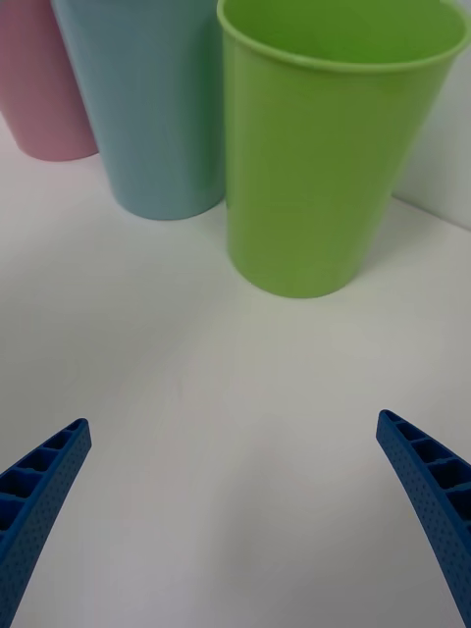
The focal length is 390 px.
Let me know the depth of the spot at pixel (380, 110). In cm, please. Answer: 23 cm
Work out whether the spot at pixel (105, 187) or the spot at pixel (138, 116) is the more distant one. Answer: the spot at pixel (105, 187)
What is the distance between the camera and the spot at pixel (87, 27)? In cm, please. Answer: 29 cm
